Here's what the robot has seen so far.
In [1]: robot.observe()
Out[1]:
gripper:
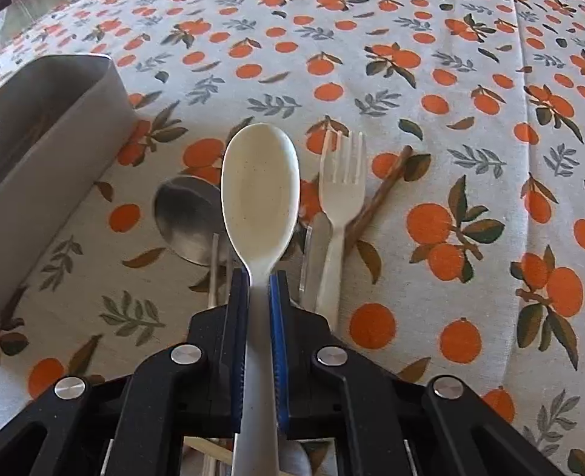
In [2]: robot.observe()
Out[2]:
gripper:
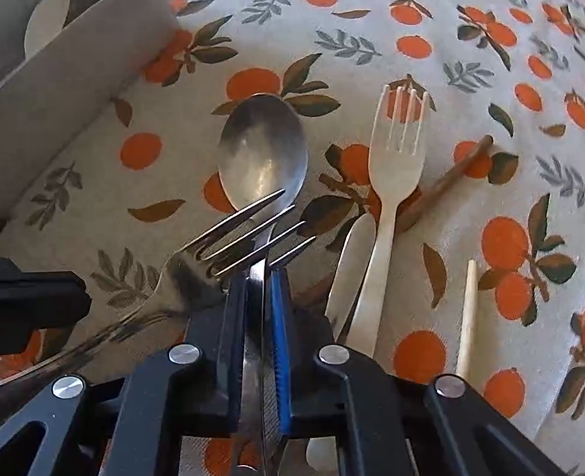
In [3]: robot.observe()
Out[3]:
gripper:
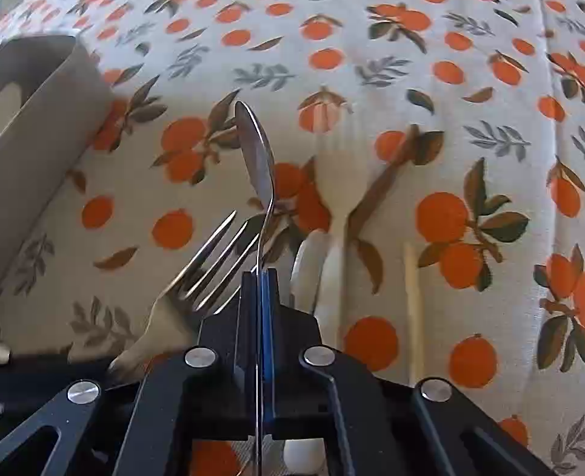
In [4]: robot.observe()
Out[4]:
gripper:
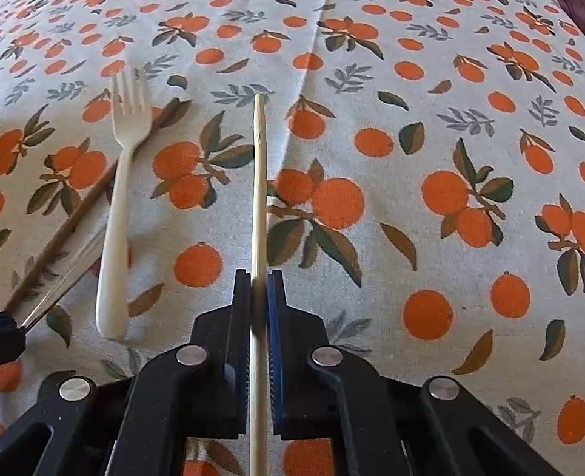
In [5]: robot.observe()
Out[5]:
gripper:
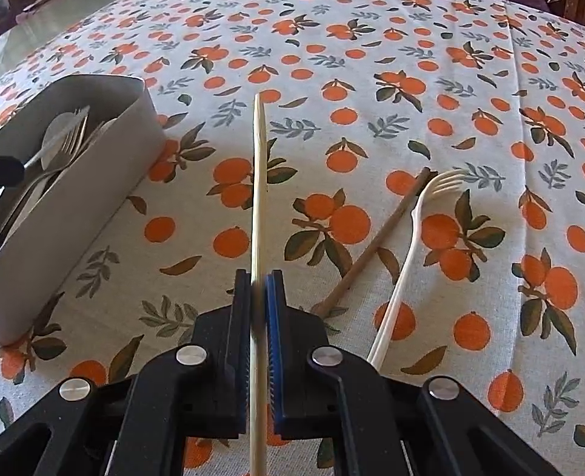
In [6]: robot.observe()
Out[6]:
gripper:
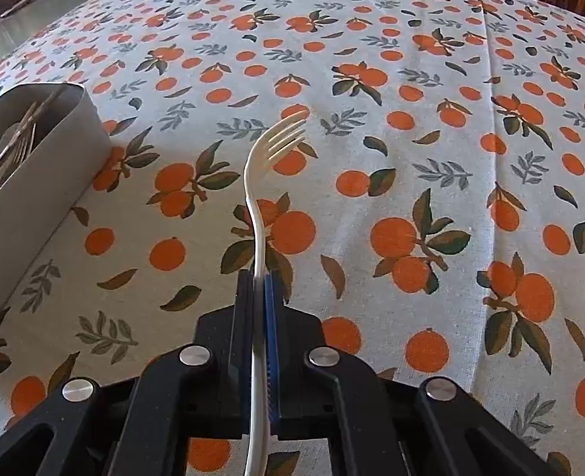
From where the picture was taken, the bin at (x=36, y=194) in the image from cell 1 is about 17.7 centimeters away.
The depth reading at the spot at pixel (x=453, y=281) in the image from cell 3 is 14.4 centimeters.
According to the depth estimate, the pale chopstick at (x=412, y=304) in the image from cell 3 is 14.2 centimeters from the camera.
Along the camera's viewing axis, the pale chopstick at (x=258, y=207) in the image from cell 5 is 14.9 centimeters out.
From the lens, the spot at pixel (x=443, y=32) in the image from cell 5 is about 36.5 centimeters away.
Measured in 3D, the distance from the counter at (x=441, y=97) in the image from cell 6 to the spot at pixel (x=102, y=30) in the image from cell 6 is 46.0 centimeters.
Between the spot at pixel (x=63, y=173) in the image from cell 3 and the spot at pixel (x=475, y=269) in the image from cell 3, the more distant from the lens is the spot at pixel (x=63, y=173) in the image from cell 3.
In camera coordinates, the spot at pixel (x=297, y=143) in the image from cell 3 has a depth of 18.4 centimeters.
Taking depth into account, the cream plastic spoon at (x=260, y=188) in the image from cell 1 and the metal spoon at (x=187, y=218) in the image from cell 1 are 4.4 centimeters apart.
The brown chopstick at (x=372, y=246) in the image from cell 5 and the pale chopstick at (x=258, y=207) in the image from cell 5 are 8.5 centimeters apart.
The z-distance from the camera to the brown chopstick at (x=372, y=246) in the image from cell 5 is 20.8 centimeters.
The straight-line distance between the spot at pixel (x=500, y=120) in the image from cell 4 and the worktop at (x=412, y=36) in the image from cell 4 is 10.3 centimeters.
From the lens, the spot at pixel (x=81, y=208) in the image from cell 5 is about 20.3 centimeters away.
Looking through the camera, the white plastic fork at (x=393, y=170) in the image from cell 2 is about 15.6 centimeters away.
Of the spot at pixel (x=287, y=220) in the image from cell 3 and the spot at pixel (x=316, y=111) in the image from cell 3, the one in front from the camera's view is the spot at pixel (x=287, y=220) in the image from cell 3.
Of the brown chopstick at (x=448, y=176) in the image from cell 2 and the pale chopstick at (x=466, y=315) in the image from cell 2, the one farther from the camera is the brown chopstick.
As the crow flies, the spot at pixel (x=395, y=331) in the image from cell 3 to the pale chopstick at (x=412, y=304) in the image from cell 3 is 1.3 centimeters.
